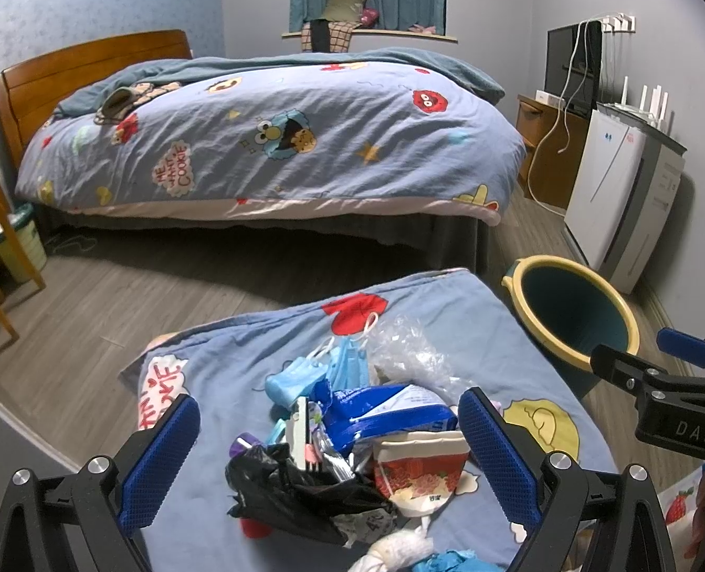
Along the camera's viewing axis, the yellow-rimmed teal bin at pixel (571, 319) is 552 mm out.
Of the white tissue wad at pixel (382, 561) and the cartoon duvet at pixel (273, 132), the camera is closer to the white tissue wad.
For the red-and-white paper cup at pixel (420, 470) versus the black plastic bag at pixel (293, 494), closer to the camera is the black plastic bag.
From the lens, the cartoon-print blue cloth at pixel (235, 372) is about 360 mm away.
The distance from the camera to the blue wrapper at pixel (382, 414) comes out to 241 mm.
